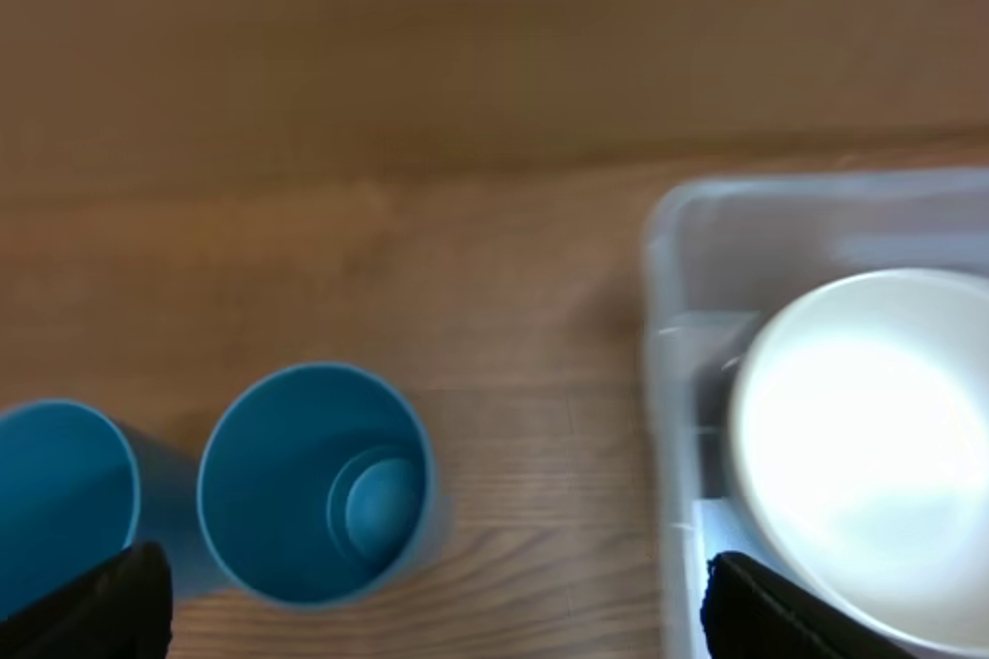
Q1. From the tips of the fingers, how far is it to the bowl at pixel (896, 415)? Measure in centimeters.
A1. 30.8 cm away.

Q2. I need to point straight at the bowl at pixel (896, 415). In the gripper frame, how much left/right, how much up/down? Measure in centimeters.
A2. Shift 22.3 cm right and 9.2 cm down.

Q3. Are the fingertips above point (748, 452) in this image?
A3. No.

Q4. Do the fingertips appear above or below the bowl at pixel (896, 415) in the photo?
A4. The fingertips appear below the bowl at pixel (896, 415) in the photo.

